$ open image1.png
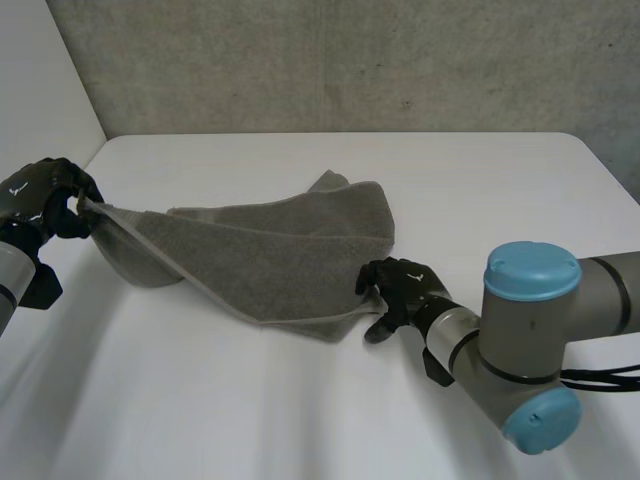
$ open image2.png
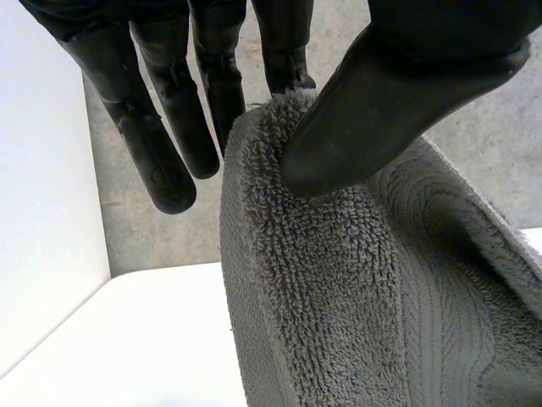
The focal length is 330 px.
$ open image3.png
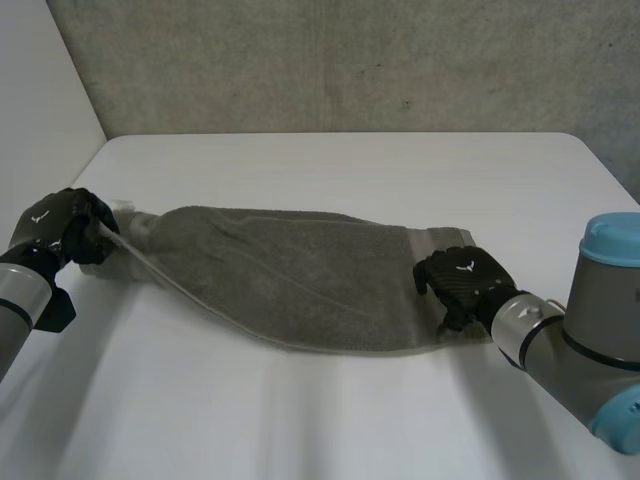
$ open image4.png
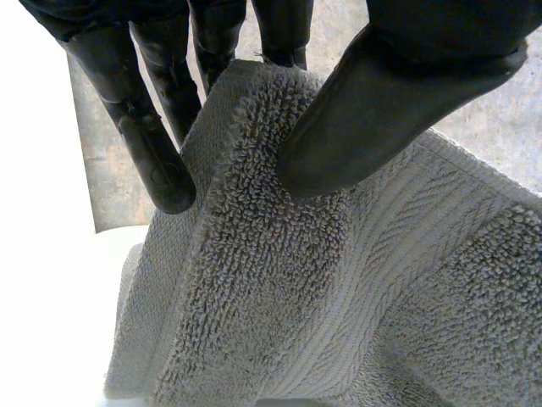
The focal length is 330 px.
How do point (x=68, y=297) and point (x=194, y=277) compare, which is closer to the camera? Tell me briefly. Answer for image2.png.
Point (x=68, y=297), I think.
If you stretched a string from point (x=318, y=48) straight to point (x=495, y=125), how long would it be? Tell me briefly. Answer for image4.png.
0.423 m or so.
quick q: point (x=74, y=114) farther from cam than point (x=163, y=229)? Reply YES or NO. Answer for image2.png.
NO
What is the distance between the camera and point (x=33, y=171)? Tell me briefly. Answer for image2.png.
Somewhere near 0.437 m.
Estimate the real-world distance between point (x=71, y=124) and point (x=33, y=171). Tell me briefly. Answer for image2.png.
The distance is about 0.134 m.
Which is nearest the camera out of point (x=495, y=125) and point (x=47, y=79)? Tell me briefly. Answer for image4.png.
Pretty sure it's point (x=47, y=79).
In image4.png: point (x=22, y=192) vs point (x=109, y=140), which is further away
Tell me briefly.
Point (x=109, y=140) is further away.
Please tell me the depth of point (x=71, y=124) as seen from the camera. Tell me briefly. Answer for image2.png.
Its depth is about 0.538 m.
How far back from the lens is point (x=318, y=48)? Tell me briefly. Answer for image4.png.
0.629 m or so.
